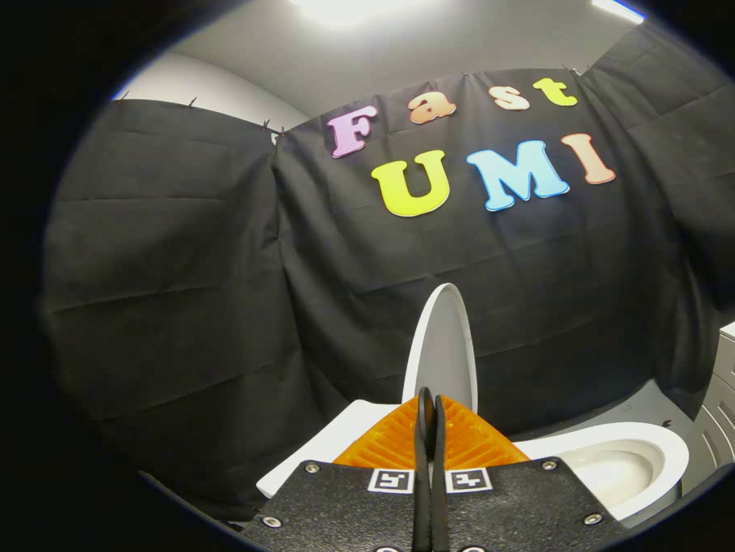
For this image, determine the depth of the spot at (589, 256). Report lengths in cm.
approximately 74.7 centimetres
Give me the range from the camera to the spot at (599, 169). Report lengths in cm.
approximately 70.2 centimetres
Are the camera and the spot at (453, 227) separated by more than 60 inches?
no
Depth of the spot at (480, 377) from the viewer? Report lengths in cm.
approximately 90.9 centimetres
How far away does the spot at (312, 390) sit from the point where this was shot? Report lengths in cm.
approximately 106.5 centimetres
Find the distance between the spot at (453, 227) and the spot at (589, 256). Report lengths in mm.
approximately 553 millimetres
